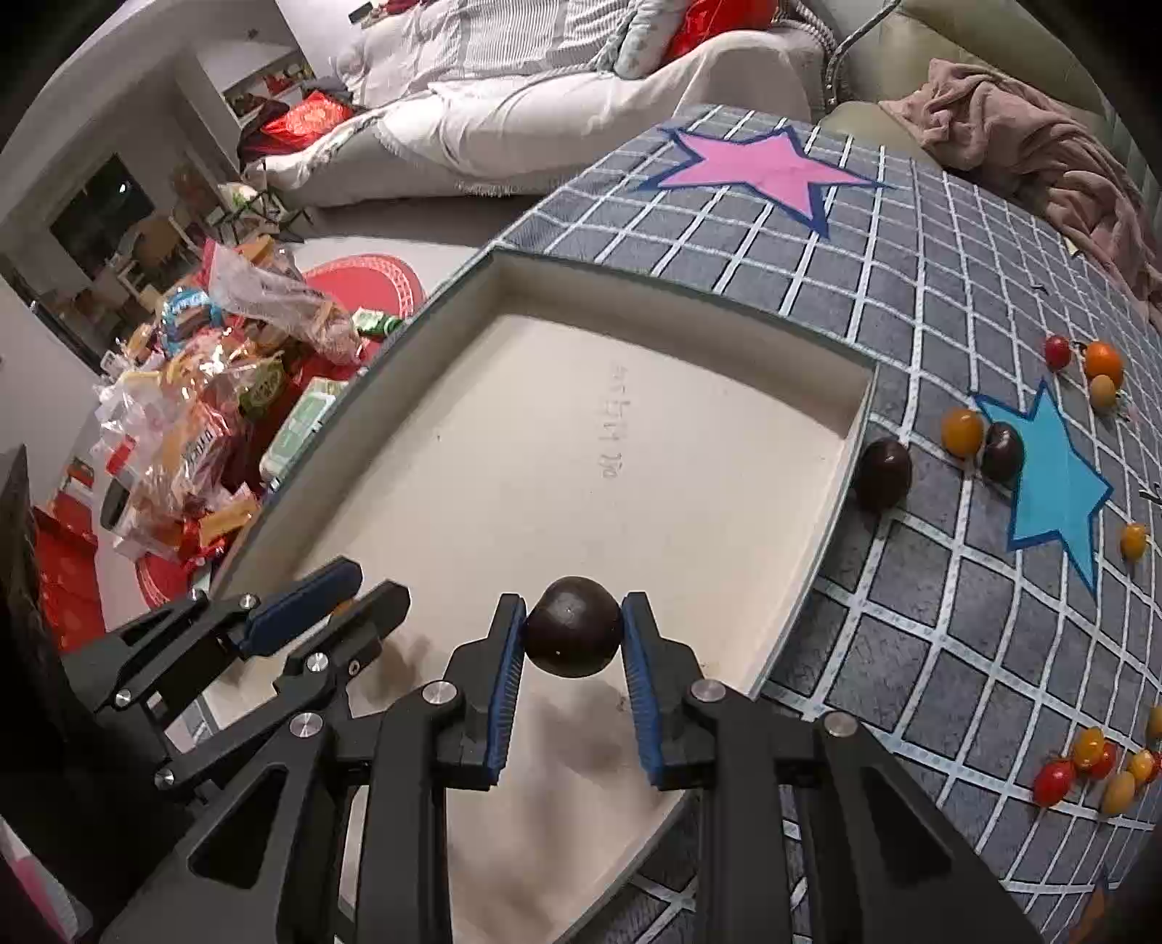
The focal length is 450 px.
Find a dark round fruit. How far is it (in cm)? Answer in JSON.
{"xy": [572, 635], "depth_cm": 10.6}
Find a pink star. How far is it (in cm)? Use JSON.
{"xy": [762, 162], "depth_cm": 28.3}
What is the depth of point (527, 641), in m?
0.112
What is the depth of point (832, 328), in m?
0.193
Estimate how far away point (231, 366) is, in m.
0.449
